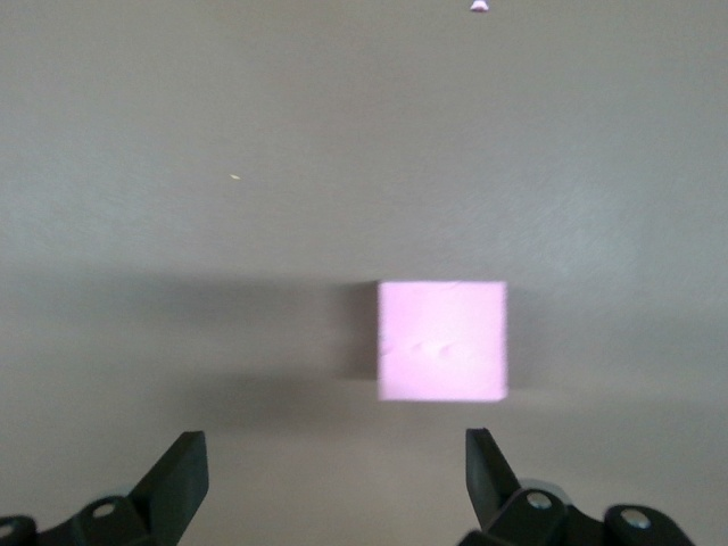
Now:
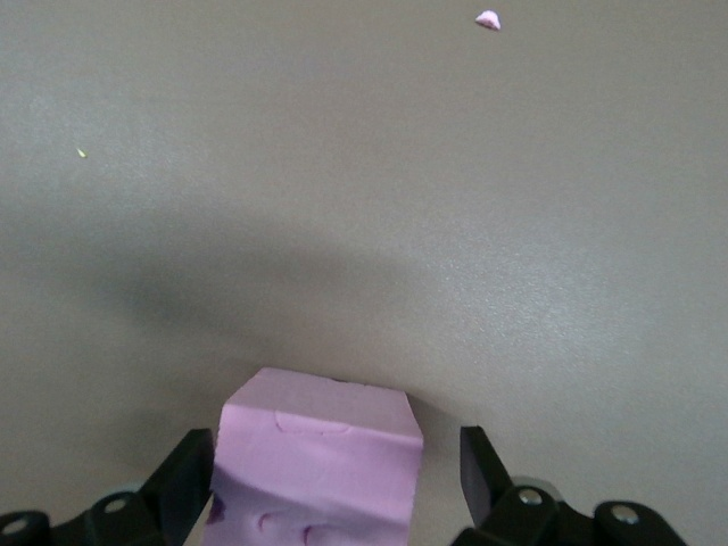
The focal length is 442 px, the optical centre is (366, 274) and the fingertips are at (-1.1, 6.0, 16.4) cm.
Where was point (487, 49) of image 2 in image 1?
[483, 25]
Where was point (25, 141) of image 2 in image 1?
[197, 180]
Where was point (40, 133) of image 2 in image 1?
[204, 172]
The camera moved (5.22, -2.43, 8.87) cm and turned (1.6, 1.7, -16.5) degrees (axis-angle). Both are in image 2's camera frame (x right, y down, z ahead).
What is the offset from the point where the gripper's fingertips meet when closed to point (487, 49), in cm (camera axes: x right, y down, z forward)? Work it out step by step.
Same point in image 1: (483, 25)
Lens distortion: small
Corrected for the turn = (483, 25) rotated by (-1.6, -1.7, 16.5) degrees = (530, 83)
Shift in x = 530 - 487 = 43 px
Pixels from centre = 530 - 366 = 164 px
Depth = (focal length * move right - pixels from centre * move ahead) / shift = (442 * 5.22 - 164 * 8.87) / 43 = (2307.24 - 1454.68) / 43 = 852.56 / 43 = 19.8 cm
Right of the camera = (x - centre x) * depth / focal length = (487 - 366) * 19.8 / 442 = 5.4 cm
Down from the camera = (y - centre y) * depth / focal length = (49 - 274) * 19.8 / 442 = -10.1 cm
Offset = (right, down, depth) - fingertips = (5.4, -10.1, 19.8) - (-1.1, 6.0, 16.4) = (6.5, -16.1, 3.4) cm
Would closing now pinch that exact spot? no
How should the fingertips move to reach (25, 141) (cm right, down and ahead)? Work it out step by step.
Same point in image 1: (197, 180)
Lens distortion: small
Corrected for the turn = (197, 180) rotated by (-1.6, -1.7, 16.5) degrees = (215, 146)
Shift in x = 215 - 25 = 190 px
Pixels from centre = 215 - 366 = -151 px
Depth = (focal length * move right - pixels from centre * move ahead) / shift = (442 * 5.22 - (-151) * 8.87) / 190 = (2307.24 - (-1339.37)) / 190 = 3646.61 / 190 = 19.2 cm
Right of the camera ~ -15.0 cm
Down from the camera ~ -5.9 cm
Offset = (right, down, depth) - fingertips = (-15.0, -5.9, 19.2) - (-1.1, 6.0, 16.4) = (-13.9, -11.9, 2.8) cm
Would closing now pinch that exact spot? no
